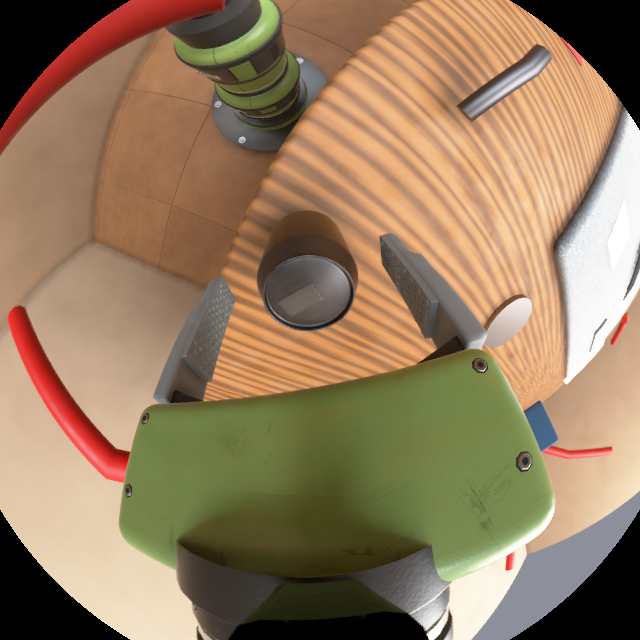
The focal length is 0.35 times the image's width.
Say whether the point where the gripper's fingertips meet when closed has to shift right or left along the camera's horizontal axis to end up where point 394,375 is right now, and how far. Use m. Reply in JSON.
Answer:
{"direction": "right", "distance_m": 0.029}

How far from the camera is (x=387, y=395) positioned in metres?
0.043

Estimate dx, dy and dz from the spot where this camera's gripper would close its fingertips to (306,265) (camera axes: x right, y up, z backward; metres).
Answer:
(0.005, -0.004, 0.023)

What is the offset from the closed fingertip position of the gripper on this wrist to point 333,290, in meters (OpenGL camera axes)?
(0.020, -0.016, 0.011)

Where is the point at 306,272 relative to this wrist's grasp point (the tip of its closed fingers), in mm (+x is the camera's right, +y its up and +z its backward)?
(4, -7, 20)

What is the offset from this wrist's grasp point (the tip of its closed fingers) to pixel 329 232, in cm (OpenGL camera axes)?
(1.8, 2.1, 0.9)

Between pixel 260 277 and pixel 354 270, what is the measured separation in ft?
0.186

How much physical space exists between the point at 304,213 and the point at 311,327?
0.285ft

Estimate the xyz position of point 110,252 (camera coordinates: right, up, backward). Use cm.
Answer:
(-108.5, 35.0, -76.2)

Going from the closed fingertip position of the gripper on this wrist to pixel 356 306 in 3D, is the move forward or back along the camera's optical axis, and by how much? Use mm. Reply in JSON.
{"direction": "forward", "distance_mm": 111}

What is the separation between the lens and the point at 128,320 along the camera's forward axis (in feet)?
2.150

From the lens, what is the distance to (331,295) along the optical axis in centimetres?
13.4

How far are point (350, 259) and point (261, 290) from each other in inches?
2.23

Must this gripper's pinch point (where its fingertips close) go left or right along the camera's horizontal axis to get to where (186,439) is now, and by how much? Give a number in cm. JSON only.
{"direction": "left", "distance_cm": 2.2}

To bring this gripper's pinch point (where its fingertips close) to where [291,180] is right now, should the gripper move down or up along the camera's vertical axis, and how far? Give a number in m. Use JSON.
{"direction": "up", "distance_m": 0.081}

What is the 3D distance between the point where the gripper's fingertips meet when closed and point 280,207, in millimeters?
73

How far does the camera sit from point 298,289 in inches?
5.07

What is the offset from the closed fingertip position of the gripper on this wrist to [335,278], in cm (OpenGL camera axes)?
(2.1, -1.0, 1.6)

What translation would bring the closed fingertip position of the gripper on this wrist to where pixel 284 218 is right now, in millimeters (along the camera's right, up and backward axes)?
(-16, 46, -20)

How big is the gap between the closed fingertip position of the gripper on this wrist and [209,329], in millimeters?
69
